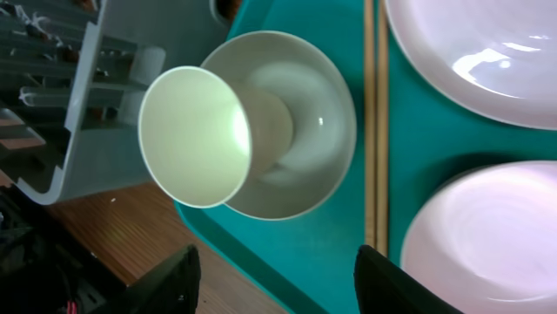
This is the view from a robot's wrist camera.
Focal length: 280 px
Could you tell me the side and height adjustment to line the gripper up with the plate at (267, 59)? 0.007 m to the left, 0.050 m up
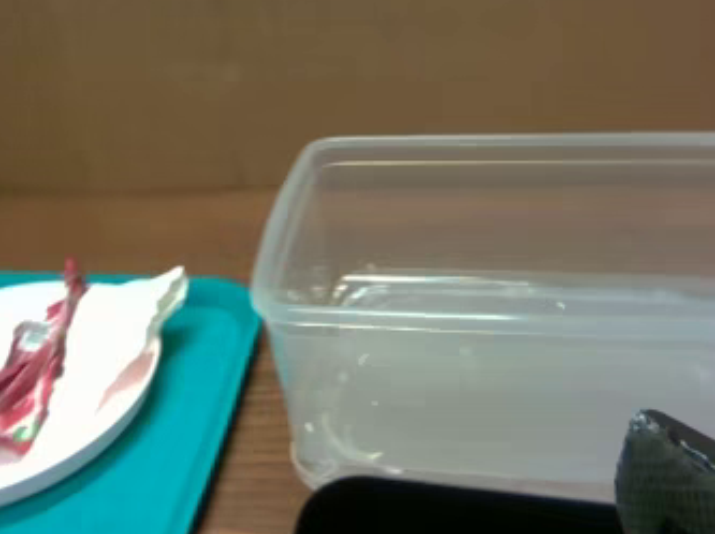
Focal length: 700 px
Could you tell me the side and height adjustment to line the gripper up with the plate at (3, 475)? 0.138 m to the left, 0.198 m down
